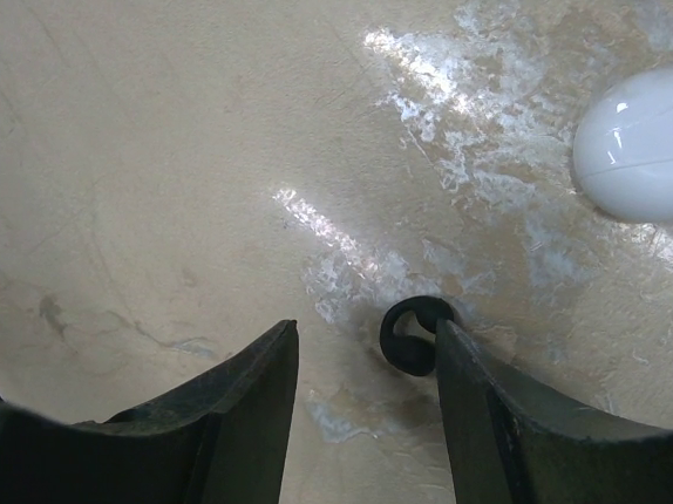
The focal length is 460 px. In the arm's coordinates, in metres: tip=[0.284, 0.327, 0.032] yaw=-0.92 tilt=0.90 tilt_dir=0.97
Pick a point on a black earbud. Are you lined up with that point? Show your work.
Black earbud: pixel (410, 354)
Where the gripper would land if lowered straight down: (382, 323)
Gap right in the image ≈ 0.011 m
Gap up in the image ≈ -0.011 m
Image right, in the arm's axes = (cos(yaw), sin(yaw)) = (cos(-0.92), sin(-0.92)) = (0.606, -0.796)
Image up, in the arm's axes = (-sin(yaw), cos(yaw)) = (0.796, 0.606)
Move = gap right · image right + gap up · image up = 0.011 · (0.606, -0.796) + (-0.011) · (0.796, 0.606) = (-0.002, -0.015) m
Target = tip + move = (0.284, 0.327) + (-0.002, -0.015) = (0.282, 0.312) m
Distance to move = √((-0.002)² + (-0.015)²) = 0.015 m
Lined up (within 0.02 m)? 0.015 < 0.02, so yes
